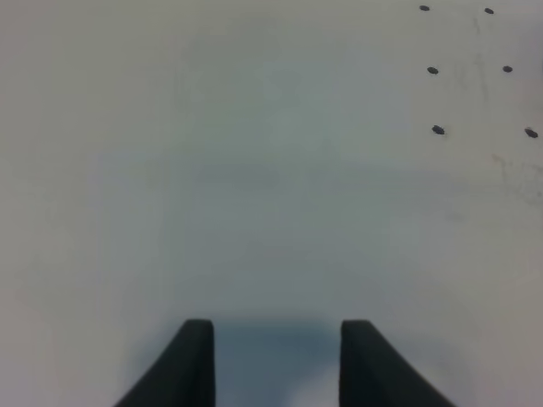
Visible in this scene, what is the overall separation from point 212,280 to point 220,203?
0.05 m

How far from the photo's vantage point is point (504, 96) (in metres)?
0.44

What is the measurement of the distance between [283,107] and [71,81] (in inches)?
6.06

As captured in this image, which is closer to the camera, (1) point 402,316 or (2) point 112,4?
(1) point 402,316

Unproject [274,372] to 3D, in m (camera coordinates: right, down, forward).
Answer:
(0.001, 0.090, 0.302)

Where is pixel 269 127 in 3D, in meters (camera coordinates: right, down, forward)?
(-0.001, -0.054, 0.396)

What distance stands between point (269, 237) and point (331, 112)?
116 mm

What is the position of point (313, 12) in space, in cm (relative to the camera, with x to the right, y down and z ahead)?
(3.6, -16.1, 47.2)

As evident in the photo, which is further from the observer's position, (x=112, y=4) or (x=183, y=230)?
(x=112, y=4)

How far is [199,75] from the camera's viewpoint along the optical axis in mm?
418

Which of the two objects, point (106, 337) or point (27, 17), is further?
point (27, 17)

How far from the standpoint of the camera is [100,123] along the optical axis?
0.38 meters

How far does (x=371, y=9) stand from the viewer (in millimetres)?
481

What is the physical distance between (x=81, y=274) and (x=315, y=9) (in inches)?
11.58

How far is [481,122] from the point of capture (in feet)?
1.37

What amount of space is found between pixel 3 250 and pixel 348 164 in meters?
0.22

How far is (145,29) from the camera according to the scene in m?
0.44

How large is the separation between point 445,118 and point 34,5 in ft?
1.09

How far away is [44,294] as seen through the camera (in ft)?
1.03

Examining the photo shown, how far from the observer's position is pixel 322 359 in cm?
30.7

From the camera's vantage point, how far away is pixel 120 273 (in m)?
0.32
